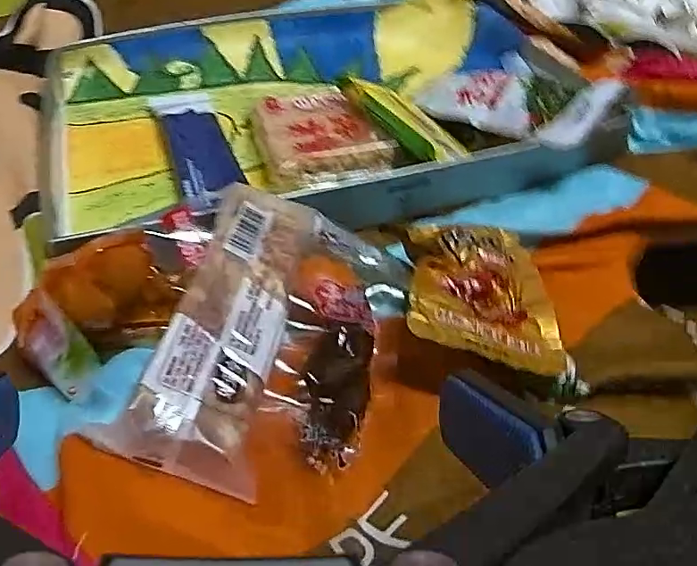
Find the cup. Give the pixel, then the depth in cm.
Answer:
Not in frame.
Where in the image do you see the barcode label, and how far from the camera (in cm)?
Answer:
<233, 339>, 22.2 cm
